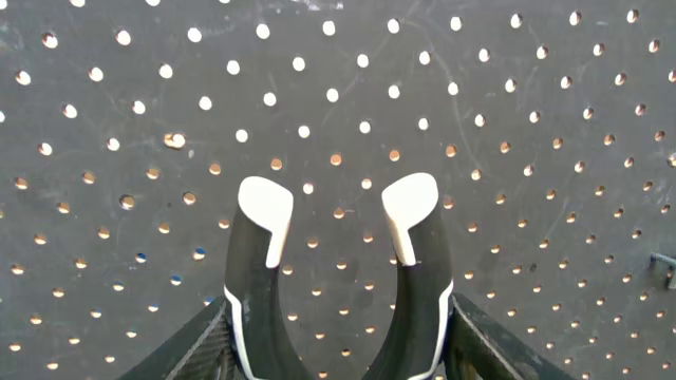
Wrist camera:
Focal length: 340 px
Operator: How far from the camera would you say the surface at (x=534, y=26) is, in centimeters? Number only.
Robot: 14.7
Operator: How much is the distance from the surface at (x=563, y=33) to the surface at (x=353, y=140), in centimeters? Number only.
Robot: 10.3
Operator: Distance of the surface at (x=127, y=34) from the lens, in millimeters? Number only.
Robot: 132
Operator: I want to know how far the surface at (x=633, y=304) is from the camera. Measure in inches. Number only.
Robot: 7.4
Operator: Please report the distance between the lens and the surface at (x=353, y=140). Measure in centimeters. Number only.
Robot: 15.1
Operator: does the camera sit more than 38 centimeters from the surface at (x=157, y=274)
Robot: no
